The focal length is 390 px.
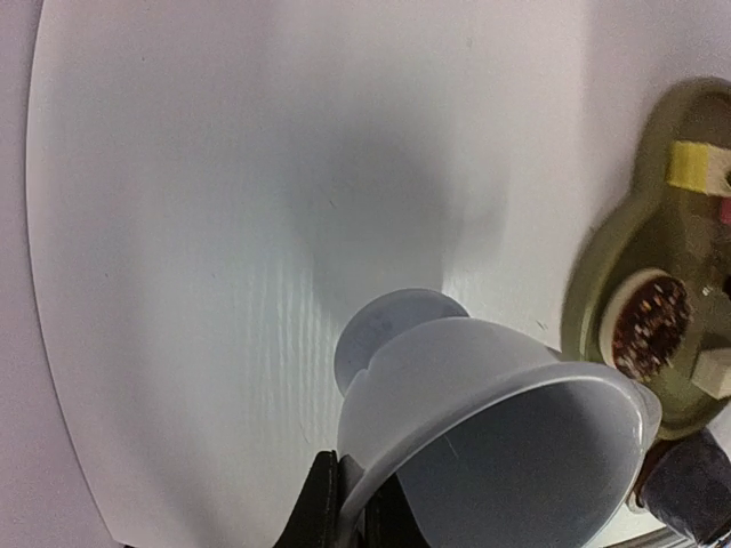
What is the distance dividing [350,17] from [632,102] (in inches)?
6.54

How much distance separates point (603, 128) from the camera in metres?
0.178

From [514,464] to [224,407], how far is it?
0.558 feet

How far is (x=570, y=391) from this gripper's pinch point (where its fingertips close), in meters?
0.067

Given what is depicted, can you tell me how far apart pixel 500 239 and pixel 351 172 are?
0.277 ft

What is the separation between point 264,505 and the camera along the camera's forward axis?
24.3 centimetres

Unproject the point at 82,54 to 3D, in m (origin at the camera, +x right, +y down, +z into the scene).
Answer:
(-0.152, -0.119, 0.158)

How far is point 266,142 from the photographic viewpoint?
17.8 cm

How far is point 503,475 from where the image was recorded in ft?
0.371

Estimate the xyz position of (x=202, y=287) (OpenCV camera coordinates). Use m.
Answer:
(-0.081, 0.010, 0.197)

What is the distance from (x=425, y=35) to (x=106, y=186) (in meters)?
0.183

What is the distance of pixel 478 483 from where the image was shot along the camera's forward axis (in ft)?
0.381

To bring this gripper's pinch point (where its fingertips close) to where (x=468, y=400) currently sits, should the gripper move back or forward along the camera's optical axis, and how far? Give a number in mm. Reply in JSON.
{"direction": "back", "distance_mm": 28}

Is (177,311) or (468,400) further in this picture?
(177,311)

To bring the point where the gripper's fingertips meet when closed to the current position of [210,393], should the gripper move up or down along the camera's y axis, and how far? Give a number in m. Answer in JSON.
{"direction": "down", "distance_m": 0.022}

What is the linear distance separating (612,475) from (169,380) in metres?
0.226

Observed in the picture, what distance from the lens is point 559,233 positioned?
0.194 m

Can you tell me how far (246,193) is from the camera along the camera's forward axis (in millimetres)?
184

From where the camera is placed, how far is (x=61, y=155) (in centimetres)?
17.3

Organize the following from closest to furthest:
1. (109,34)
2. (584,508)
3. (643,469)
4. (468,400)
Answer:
(468,400)
(584,508)
(109,34)
(643,469)

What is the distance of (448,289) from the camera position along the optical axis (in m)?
0.201

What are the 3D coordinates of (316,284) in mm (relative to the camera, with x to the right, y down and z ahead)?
(-19, 9, 198)

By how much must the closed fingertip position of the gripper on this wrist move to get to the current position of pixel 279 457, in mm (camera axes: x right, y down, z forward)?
(-48, 70, 136)

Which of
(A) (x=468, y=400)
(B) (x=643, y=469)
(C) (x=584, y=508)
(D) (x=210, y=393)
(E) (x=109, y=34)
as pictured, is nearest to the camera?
(A) (x=468, y=400)

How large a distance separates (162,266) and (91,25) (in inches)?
5.77

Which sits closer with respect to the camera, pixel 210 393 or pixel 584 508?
pixel 584 508

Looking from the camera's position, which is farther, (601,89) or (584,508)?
(601,89)
